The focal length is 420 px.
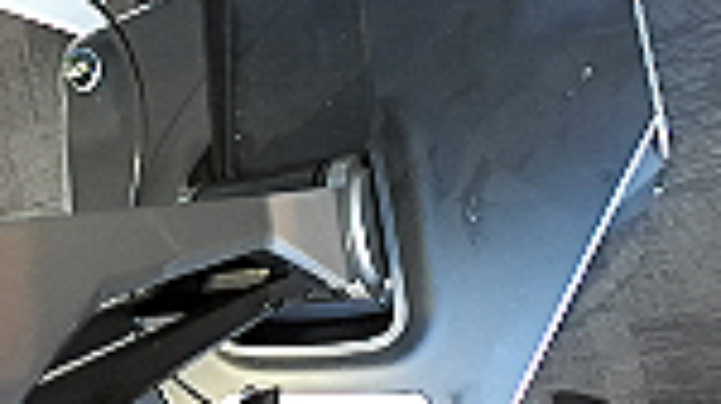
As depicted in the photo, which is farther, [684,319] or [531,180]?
[684,319]

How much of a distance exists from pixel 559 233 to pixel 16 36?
4.036ft

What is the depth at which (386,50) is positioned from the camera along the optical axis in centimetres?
41.3

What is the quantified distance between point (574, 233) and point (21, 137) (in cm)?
120.9

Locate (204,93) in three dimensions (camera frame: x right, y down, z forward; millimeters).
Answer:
(-179, -124, 478)

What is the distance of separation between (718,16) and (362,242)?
1.925 ft

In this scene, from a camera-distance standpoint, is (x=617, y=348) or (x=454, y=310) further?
(x=617, y=348)

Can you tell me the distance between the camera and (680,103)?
57.9cm

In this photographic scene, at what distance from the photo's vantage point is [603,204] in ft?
1.14

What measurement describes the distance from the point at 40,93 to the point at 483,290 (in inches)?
42.77

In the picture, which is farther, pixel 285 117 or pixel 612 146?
pixel 285 117

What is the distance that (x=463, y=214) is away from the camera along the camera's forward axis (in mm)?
380

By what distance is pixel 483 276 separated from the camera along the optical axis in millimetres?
371

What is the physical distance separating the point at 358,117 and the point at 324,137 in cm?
4.2

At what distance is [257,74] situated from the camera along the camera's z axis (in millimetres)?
495

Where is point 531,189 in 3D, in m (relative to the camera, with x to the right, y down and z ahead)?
(0.147, -0.010, 0.365)

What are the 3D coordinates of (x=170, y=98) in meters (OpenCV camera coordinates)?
(-0.224, -0.122, 0.492)

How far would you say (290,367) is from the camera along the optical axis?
41.6cm

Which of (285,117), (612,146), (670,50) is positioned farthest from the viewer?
(670,50)

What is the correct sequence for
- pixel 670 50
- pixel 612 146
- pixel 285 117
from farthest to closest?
pixel 670 50, pixel 285 117, pixel 612 146

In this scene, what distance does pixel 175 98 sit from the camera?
489mm

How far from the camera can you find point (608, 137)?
350 millimetres

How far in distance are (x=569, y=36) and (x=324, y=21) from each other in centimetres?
25.4
